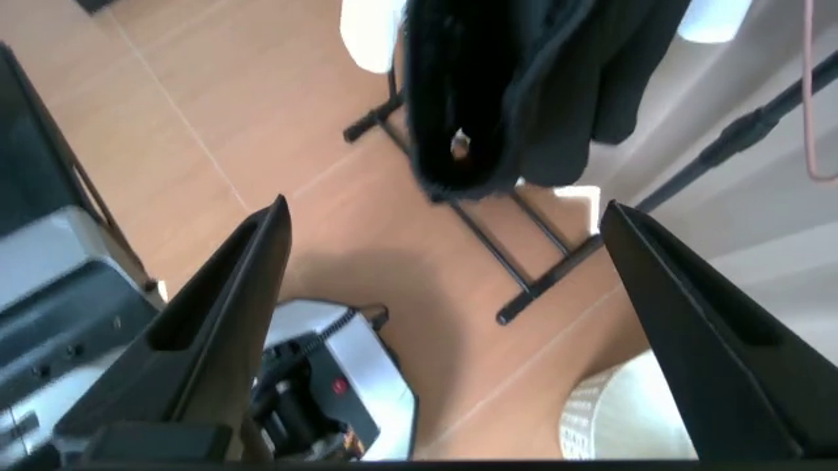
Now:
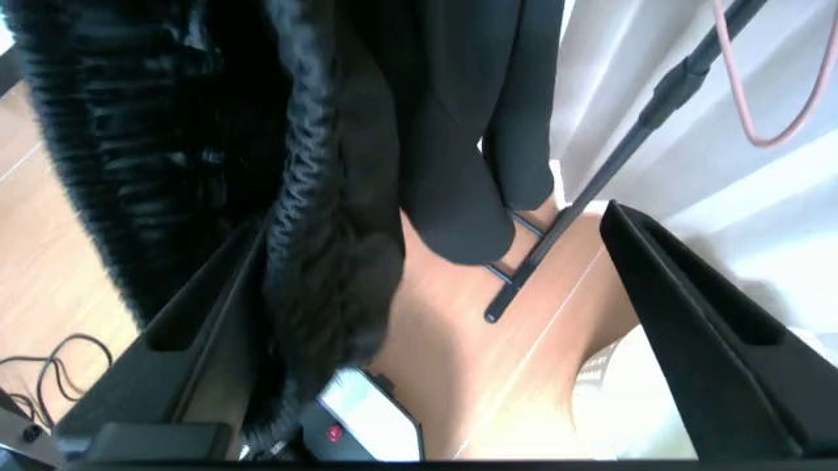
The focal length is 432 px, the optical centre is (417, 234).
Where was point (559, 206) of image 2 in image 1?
[591, 231]
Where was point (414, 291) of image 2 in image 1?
[436, 277]
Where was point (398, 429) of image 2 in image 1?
[397, 399]
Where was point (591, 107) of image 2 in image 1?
[646, 144]
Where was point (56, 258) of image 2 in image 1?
[114, 170]
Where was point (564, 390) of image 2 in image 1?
[556, 404]
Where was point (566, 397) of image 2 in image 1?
[556, 411]
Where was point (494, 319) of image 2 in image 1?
[504, 322]
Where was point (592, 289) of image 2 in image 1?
[602, 318]
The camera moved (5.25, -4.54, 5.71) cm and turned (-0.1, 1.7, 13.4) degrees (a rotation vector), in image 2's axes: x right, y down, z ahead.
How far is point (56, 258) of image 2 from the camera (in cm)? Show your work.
In image 1: (114, 170)
Lens distortion: small
Corrected for the turn = (114, 170) rotated by (0.1, -1.7, -13.4) degrees = (88, 243)
Disparity in x = 88 - 56 = 32 px
Pixels from centre = 88 - 417 = -329 px
Depth = (focal length · move right - pixels from centre · move ahead) / disparity = (432 · 5.25 - (-329) · 5.71) / 32 = (2268 - (-1878.59)) / 32 = 4146.59 / 32 = 129.6 cm
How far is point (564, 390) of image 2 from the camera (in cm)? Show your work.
In image 1: (556, 404)
Lens distortion: small
Corrected for the turn = (556, 404) rotated by (0.1, -1.7, -13.4) degrees = (577, 366)
Disparity in y = 366 - 390 = -24 px
Pixels from centre = 366 - 234 = 132 px
Depth = (focal length · move down - pixels from centre · move ahead) / disparity = (432 · (-4.54) - 132 · 5.71) / (-24) = (-1961.28 - 753.72) / (-24) = -2715 / (-24) = 113.1 cm
